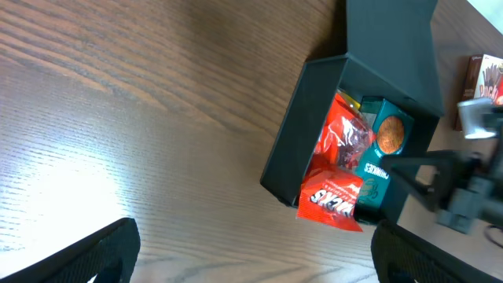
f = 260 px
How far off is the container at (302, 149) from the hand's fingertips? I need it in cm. 21.8 cm
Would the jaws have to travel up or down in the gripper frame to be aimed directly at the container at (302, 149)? down
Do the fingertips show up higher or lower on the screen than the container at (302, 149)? lower
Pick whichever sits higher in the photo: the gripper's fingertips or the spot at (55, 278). the gripper's fingertips
